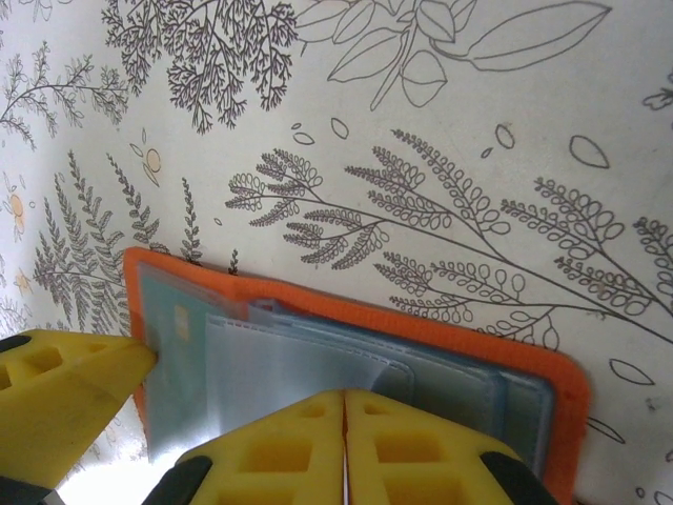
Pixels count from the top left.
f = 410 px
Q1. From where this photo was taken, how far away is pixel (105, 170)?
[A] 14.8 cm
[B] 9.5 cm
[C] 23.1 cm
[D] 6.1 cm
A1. A

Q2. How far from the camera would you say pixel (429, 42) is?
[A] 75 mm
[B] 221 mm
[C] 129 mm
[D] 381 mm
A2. A

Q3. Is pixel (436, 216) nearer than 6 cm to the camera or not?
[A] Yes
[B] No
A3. B

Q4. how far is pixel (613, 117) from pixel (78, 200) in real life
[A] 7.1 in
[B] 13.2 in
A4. A

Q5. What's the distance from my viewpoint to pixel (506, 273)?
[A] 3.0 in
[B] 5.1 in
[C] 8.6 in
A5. A

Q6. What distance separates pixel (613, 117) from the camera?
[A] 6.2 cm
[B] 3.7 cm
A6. A

